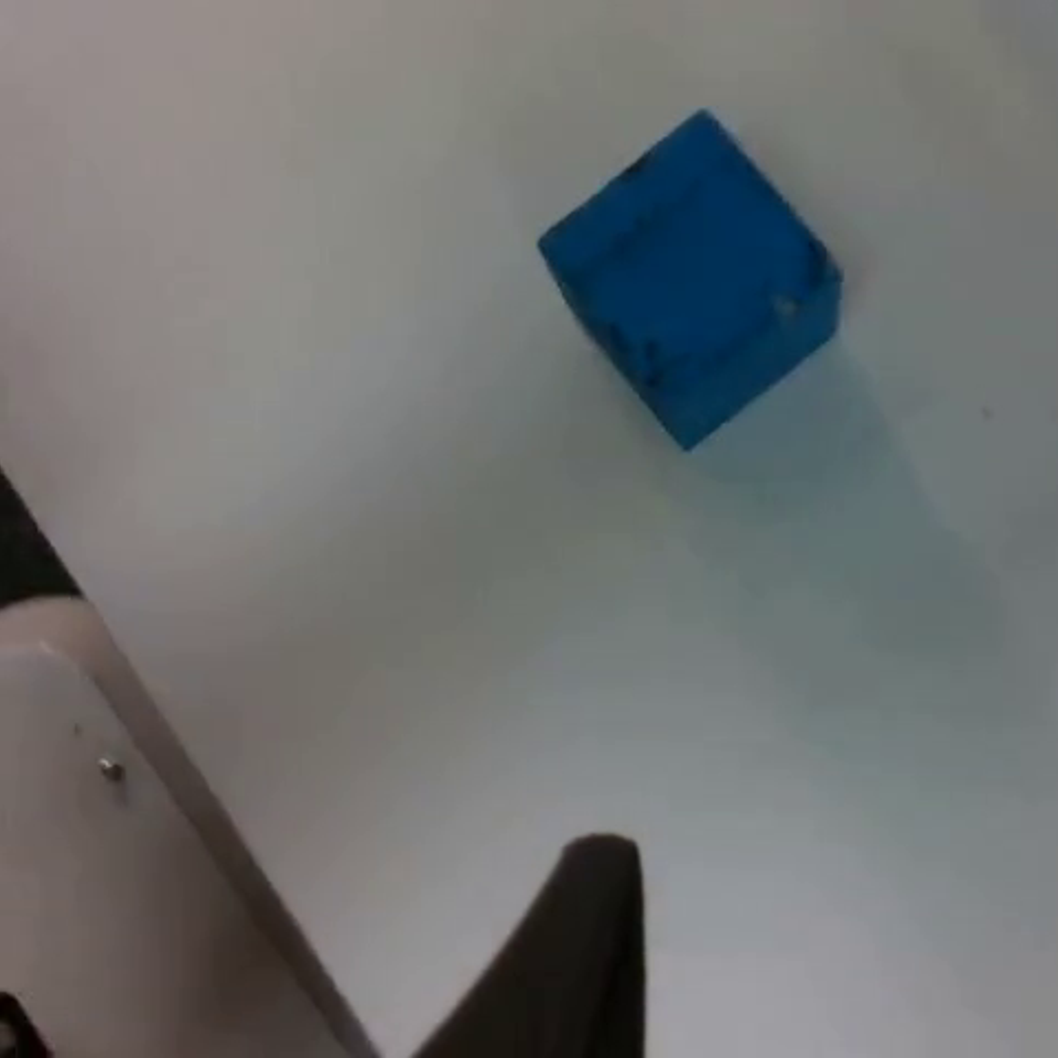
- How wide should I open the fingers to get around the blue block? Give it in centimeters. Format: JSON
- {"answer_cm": 5.1}
